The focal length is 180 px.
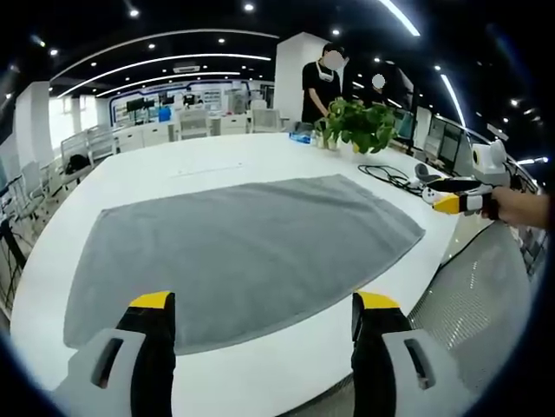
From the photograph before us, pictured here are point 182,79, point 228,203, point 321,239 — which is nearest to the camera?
point 321,239

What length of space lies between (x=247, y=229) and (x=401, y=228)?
13.40 inches

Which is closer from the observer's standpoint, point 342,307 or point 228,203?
point 342,307

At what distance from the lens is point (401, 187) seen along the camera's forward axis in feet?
1.82

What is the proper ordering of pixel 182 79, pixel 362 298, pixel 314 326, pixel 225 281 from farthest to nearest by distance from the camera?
pixel 182 79 → pixel 225 281 → pixel 314 326 → pixel 362 298

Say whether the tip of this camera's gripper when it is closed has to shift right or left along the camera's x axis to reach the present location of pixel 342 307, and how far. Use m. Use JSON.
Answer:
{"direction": "right", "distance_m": 0.090}

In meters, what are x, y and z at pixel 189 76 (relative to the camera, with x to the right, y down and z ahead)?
(-2.661, -4.335, 4.321)

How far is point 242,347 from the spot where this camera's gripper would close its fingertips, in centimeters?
9.4

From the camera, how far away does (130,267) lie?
0.21 metres

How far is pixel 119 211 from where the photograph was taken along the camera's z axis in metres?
0.32

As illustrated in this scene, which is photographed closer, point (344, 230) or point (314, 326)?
point (314, 326)

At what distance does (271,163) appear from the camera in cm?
61.5

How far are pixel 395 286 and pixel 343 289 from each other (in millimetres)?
94

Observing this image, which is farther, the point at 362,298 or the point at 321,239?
the point at 321,239

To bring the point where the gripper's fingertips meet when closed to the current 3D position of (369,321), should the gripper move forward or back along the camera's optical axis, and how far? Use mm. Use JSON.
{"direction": "back", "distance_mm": 55}

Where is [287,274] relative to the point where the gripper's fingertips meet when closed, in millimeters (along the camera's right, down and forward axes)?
(23, 34, 111)

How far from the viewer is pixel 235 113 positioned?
309.7 cm

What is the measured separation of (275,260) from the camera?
256mm

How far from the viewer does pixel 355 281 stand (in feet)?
0.75

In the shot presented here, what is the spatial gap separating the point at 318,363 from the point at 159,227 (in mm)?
324

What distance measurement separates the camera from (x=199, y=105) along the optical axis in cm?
279.9

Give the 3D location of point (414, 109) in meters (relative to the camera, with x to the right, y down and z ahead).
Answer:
(1.524, -1.083, 1.290)

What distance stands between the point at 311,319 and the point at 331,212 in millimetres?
244

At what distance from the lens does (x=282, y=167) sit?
0.60 meters

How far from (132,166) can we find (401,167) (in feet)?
4.45

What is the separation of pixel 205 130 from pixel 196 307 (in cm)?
278.5

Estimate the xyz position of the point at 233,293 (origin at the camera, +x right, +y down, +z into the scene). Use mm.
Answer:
(-46, 99, 204)
